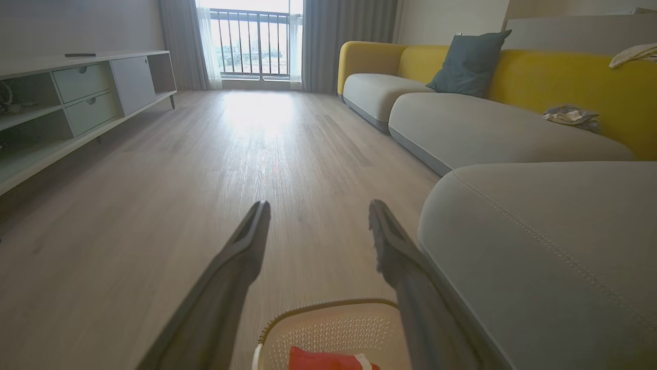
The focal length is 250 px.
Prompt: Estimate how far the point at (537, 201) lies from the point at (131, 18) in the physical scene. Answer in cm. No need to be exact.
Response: 304 cm.

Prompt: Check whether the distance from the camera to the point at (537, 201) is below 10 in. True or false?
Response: False.

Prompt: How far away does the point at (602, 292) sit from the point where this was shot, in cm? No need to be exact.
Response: 32 cm.

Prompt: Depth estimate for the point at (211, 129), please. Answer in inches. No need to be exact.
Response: 72 in.

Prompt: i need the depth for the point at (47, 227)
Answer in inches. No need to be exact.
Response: 33 in.

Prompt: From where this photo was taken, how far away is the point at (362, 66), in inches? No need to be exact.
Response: 105 in.

